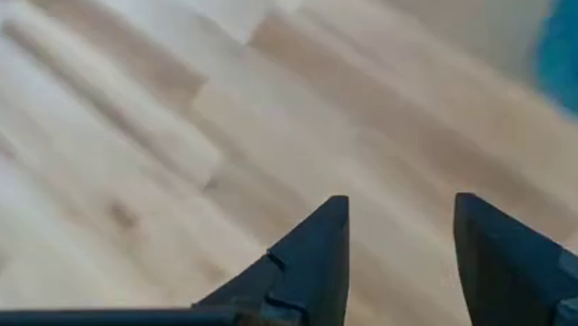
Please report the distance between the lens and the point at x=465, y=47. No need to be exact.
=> It's about 0.31 metres away.
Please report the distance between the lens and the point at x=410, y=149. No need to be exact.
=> It's about 0.33 metres away.
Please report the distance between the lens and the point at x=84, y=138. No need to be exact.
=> It's about 0.46 metres away.
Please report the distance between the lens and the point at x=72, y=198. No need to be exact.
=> It's about 0.47 metres away.
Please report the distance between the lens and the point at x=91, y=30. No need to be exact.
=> It's about 0.45 metres away.
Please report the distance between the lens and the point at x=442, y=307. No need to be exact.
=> It's about 0.33 metres away.
